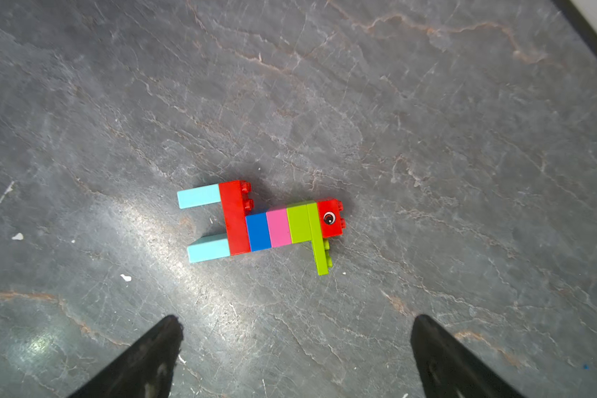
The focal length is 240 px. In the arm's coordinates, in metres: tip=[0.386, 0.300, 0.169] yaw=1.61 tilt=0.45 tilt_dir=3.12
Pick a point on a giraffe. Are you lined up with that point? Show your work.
Giraffe: pixel (263, 224)
Spot straight below the gripper: (295, 242)
Error right in the picture ≈ -0.030 m
Error up in the picture ≈ 0.015 m
Picture right, in the arm's axes = (cos(yaw), sin(yaw)) = (cos(1.61), sin(1.61)) = (-0.039, 0.999)
Picture up, in the arm's axes = (-sin(yaw), cos(yaw)) = (-0.999, -0.039)
Move = error right × picture right + error up × picture up = -0.030 × (-0.039, 0.999) + 0.015 × (-0.999, -0.039) = (-0.014, -0.031) m
Goal = tip + move = (0.386, 0.300) + (-0.014, -0.031) = (0.372, 0.269) m
Length of the move = √((-0.014)² + (-0.031)²) = 0.034 m
Lined up (within 0.02 m)? 0.034 ≥ 0.02, so no
